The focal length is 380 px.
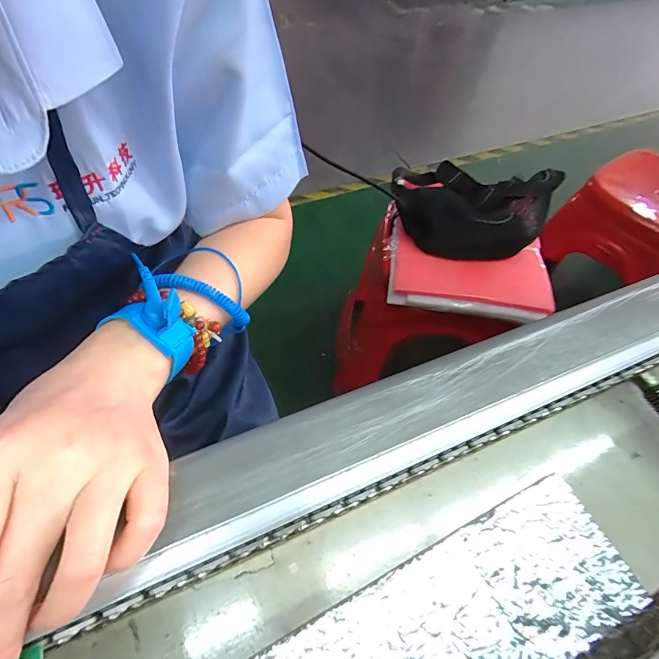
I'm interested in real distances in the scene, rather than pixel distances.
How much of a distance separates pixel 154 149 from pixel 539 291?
0.59m

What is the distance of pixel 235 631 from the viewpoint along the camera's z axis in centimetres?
24.4

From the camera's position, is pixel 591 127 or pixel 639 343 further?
pixel 591 127

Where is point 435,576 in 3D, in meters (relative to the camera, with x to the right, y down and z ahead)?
(0.071, 0.166, 0.257)

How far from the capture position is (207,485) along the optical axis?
0.588ft

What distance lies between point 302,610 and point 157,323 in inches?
8.11

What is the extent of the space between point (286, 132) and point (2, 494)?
0.893 feet

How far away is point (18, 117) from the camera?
0.464 ft

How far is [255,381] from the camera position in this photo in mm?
436

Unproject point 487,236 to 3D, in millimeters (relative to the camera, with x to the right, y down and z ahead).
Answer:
(249, -147, 605)

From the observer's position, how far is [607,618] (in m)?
0.25

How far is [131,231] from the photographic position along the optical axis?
0.25 m

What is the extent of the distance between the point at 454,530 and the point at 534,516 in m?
0.06

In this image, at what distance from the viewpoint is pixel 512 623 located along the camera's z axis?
0.805ft

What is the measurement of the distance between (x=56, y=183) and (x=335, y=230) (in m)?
1.33

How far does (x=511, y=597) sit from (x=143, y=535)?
0.782ft

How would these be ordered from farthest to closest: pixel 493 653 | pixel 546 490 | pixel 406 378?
1. pixel 546 490
2. pixel 493 653
3. pixel 406 378

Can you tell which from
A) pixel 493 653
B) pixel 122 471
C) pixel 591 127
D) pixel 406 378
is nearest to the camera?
pixel 122 471

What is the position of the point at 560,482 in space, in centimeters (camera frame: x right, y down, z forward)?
(17.6, 11.7, 29.2)

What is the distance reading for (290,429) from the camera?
0.20 metres

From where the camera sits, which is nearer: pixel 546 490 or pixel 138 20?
pixel 138 20

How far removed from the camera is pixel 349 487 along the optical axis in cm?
18.8
